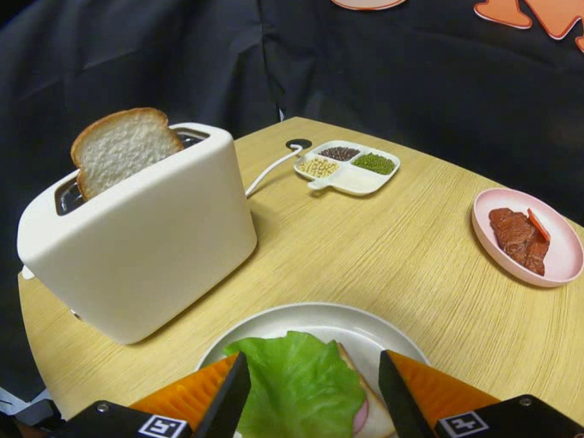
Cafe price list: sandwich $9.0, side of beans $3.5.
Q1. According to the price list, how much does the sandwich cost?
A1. $9.0

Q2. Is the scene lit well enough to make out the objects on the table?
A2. Yes, the tabletop is well lit and its objects are easy to make out.

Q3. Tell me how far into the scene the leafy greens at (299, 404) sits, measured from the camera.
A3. 160 millimeters.

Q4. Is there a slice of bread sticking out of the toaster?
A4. Yes, a slice of bread is sticking out of the top of the toaster.

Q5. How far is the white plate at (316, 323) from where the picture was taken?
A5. 237 millimeters.

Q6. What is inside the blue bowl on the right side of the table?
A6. The bowl on the right is pink, not blue, and it holds reddish-brown pieces that look like meat.

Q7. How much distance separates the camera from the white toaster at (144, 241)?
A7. 198 millimeters.

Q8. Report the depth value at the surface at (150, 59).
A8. 632 millimeters.

